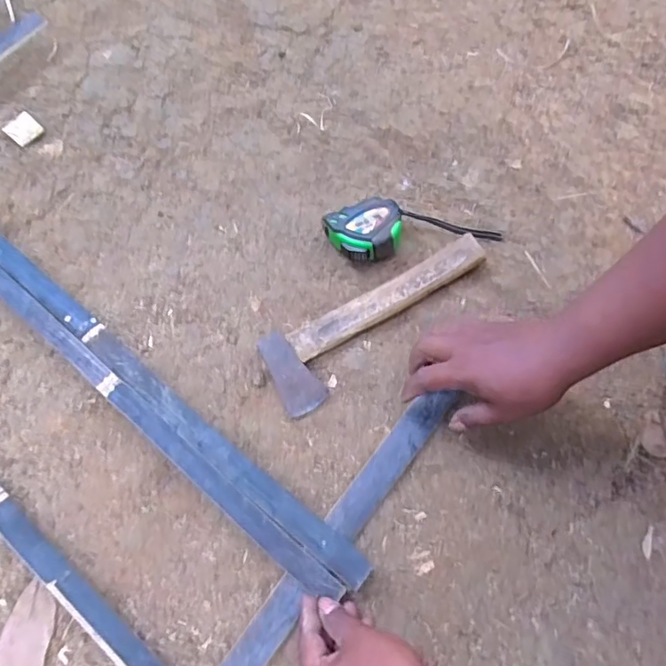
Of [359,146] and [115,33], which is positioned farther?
[115,33]

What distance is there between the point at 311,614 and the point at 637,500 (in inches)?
13.07

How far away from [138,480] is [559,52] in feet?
2.501

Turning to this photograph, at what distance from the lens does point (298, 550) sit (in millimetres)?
504

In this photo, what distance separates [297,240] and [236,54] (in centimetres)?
31.4

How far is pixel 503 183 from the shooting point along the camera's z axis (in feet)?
2.196

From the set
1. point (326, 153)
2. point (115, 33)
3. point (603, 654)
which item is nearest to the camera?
point (603, 654)

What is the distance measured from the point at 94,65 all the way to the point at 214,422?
1.673ft

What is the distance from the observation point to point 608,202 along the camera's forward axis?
0.657 m

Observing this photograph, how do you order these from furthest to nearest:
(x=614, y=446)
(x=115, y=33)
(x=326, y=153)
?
(x=115, y=33), (x=326, y=153), (x=614, y=446)

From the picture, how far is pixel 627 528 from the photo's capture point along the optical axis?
53.1 cm

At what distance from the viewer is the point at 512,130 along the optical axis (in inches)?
27.81

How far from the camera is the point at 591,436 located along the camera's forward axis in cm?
56.3

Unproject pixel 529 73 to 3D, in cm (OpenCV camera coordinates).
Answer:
(26.4, -34.9, 74.6)

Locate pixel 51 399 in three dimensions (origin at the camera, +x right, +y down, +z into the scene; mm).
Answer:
(-292, 69, 575)

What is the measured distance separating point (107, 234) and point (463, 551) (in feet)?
1.678

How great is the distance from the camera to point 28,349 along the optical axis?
0.592 m

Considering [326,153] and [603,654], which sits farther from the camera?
[326,153]

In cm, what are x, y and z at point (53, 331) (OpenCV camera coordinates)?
(-28.6, -0.1, 57.0)

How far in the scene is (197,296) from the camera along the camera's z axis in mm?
619

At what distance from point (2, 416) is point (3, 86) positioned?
45.0cm

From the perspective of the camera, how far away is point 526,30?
78.4 centimetres

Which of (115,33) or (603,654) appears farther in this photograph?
(115,33)
